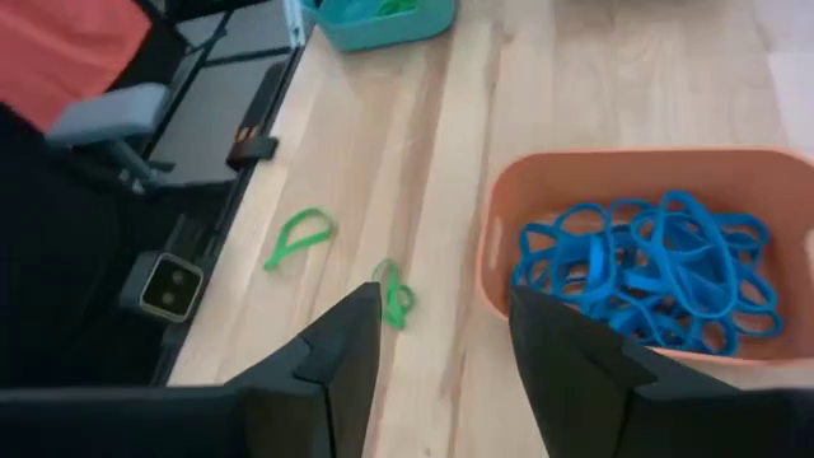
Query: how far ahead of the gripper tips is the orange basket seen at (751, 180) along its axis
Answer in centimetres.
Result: 10.6 centimetres or so.
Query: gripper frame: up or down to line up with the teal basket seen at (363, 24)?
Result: It's up.
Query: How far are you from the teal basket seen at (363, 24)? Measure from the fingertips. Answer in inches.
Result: 14.7 inches, roughly.
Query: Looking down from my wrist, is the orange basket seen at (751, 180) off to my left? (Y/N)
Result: N.
